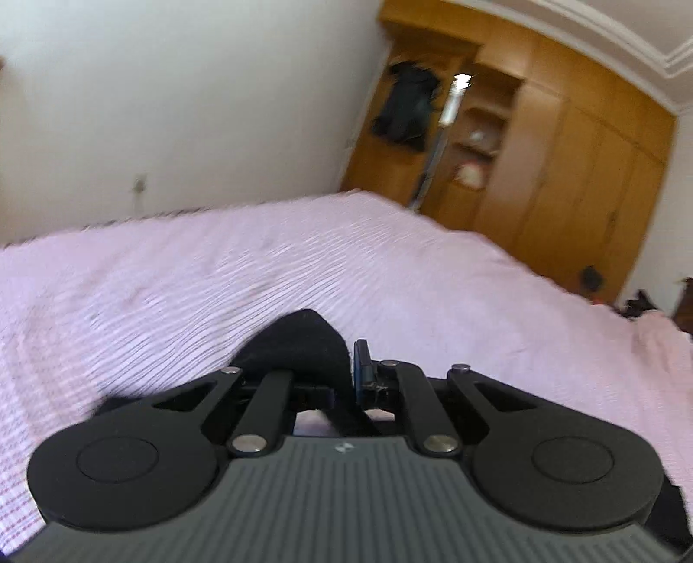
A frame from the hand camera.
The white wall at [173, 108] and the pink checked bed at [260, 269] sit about 1.6 m from each other.
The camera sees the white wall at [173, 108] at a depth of 1.5 m.
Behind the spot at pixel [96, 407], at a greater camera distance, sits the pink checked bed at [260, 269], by 0.3 m.
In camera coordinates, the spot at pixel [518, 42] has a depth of 2.2 m.
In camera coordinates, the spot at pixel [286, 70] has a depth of 2.1 m.
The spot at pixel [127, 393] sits 0.2 m from the camera.
